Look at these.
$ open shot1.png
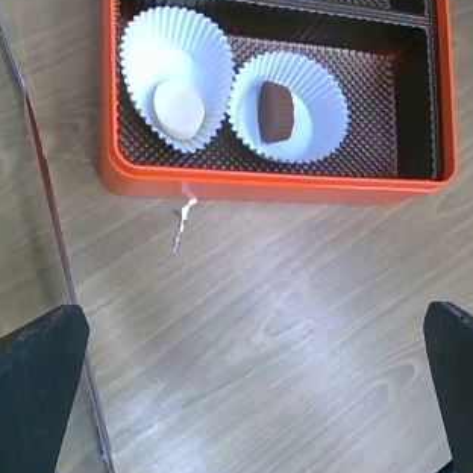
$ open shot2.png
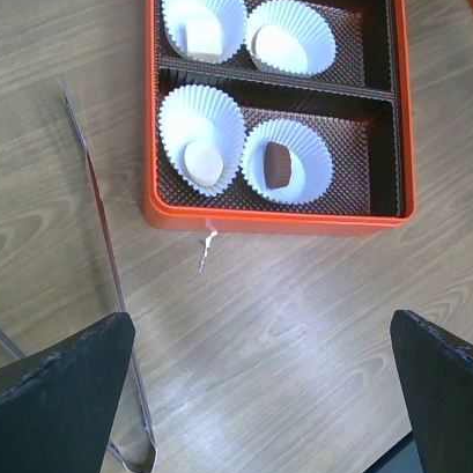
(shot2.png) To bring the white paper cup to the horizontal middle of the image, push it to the left.
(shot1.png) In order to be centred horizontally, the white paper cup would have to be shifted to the left.
